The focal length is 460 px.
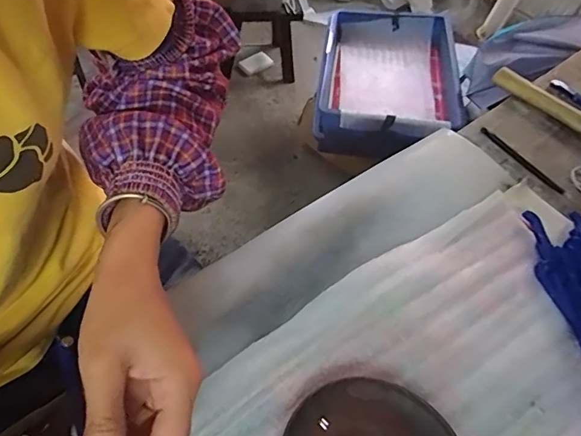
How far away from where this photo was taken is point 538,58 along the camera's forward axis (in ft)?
2.792

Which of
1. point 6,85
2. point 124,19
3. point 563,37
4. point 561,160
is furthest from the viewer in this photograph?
point 563,37

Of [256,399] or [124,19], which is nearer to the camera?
[124,19]

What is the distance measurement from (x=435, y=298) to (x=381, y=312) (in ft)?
0.148

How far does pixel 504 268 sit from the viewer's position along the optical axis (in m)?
0.407

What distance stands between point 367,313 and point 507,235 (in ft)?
0.535

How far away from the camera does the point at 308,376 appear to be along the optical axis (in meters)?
0.332

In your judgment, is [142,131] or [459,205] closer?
[142,131]

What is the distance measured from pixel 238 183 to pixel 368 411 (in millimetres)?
904

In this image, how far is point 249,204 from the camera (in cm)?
114.1

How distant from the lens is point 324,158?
1.200m

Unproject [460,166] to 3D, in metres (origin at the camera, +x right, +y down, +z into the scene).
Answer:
(0.161, -0.051, 0.458)

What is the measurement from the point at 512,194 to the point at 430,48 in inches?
31.82

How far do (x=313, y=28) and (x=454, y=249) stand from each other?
4.256ft

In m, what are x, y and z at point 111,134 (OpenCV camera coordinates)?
(-0.126, -0.059, 0.306)

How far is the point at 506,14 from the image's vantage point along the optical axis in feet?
3.822

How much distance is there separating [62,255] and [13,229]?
0.118 metres

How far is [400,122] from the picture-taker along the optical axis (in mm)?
921

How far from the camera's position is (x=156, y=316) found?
0.251 m

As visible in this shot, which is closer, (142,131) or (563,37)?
(142,131)

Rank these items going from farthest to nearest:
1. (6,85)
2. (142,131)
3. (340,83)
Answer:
(340,83)
(142,131)
(6,85)

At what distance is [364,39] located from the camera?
1178 mm

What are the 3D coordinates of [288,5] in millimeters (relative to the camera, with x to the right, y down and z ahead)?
(-6, -587, 1226)
